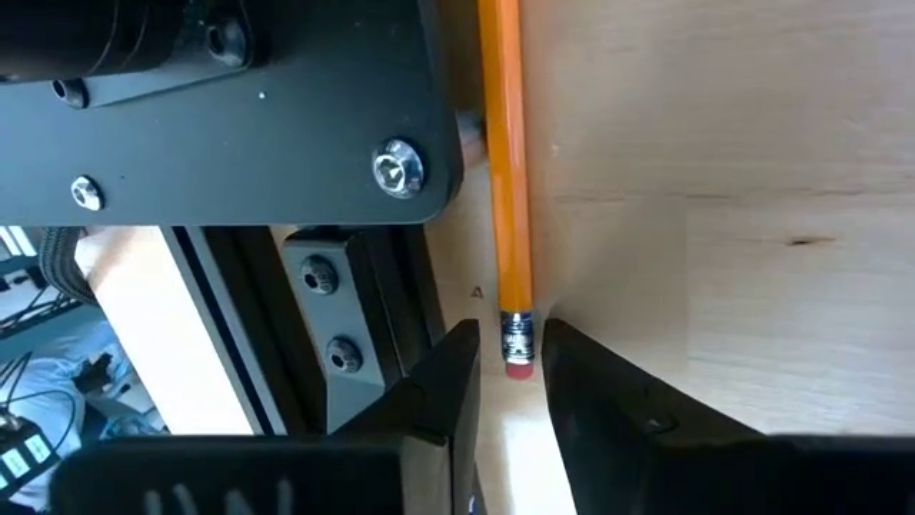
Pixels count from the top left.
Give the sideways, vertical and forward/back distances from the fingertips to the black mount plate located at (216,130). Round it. 2 in to the left, 2 in up and 0 in back to get there.
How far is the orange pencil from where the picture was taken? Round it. Its depth is about 4 in.
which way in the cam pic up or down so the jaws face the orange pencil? It's up.
